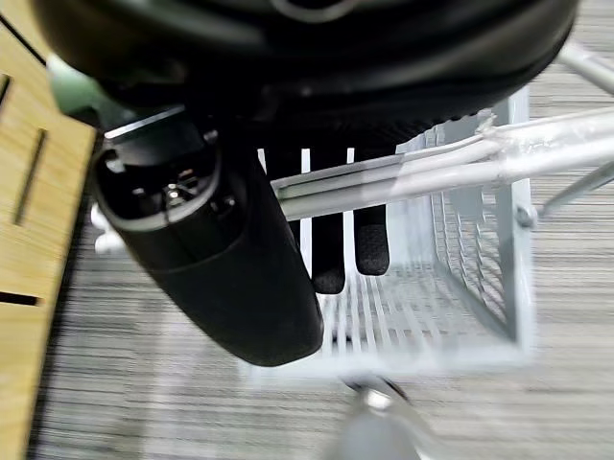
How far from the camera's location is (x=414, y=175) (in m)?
0.100

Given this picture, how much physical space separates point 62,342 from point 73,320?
0.048m

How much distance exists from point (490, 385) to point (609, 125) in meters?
0.580

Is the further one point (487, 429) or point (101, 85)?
point (487, 429)

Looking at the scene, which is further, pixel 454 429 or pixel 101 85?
pixel 454 429

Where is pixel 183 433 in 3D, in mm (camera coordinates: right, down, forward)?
(-232, 369, 550)

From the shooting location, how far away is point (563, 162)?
0.352 ft

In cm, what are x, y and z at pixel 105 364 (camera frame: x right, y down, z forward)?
(-41.4, 25.9, 59.8)

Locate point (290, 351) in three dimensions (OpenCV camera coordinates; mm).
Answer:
(-5, 37, 96)

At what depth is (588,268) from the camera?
58.5cm

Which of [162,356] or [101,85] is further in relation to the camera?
[162,356]

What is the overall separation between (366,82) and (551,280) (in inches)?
28.71

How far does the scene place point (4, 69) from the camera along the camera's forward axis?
455mm

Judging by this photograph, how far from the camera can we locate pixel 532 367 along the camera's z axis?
0.540 m

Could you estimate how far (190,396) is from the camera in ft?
1.866

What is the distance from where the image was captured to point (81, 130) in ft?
2.018

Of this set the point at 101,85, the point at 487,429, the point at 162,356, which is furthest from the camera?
the point at 162,356

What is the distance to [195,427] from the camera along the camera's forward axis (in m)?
0.552

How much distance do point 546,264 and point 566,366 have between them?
19.4 cm

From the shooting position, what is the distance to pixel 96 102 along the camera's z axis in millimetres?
52

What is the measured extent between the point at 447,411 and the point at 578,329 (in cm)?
30.0

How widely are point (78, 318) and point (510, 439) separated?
88.2 centimetres

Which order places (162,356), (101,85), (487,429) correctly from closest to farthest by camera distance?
(101,85) → (487,429) → (162,356)
